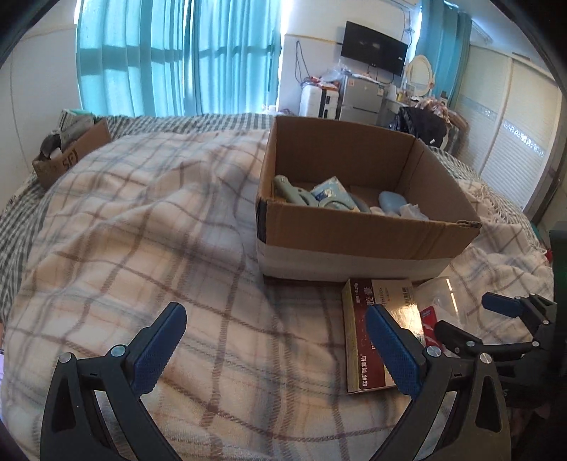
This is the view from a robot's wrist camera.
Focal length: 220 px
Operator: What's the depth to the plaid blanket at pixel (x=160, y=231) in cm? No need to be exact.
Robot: 18 centimetres, roughly.
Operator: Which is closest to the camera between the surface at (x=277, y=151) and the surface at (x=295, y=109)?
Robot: The surface at (x=277, y=151) is closest.
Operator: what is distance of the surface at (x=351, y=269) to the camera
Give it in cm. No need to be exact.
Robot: Its depth is about 18 centimetres.
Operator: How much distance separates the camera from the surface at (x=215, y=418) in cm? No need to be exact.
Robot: It's 9 centimetres away.
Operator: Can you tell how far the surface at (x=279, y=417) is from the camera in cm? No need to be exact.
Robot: The camera is 12 centimetres from the surface at (x=279, y=417).
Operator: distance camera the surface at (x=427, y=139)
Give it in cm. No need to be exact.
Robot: Maybe 104 centimetres.
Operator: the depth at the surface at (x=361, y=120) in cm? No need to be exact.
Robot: 170 centimetres from the camera.
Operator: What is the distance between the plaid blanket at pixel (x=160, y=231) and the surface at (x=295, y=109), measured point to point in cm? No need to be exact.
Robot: roughly 227 centimetres
